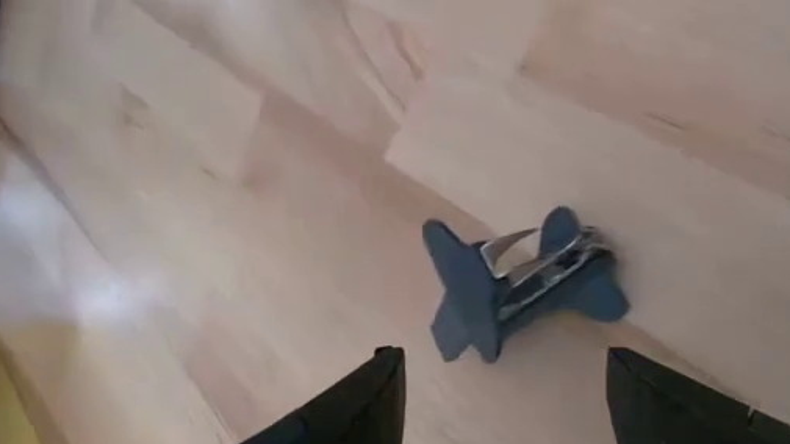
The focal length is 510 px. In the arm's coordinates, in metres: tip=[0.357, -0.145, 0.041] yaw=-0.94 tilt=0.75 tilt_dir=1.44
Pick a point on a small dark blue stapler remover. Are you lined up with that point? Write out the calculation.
Small dark blue stapler remover: at (496, 297)
Going straight down, the gripper lands at: (585, 370)
Error right in the picture: about -0.005 m
Error up in the picture: about 0.017 m
Picture right, in the arm's axes = (cos(yaw), sin(yaw)) = (cos(-0.94), sin(-0.94)) = (0.590, -0.808)
Picture up, in the arm's axes = (-sin(yaw), cos(yaw)) = (0.808, 0.590)
Move = error right * picture right + error up * picture up = -0.005 * (0.590, -0.808) + 0.017 * (0.808, 0.590) = (0.011, 0.014) m
Goal = tip + move = (0.357, -0.145) + (0.011, 0.014) = (0.368, -0.131) m
Distance to move = sqrt(0.011^2 + 0.014^2) = 0.018 m
Lined up (within 0.02 m)? 0.018 < 0.02, so yes
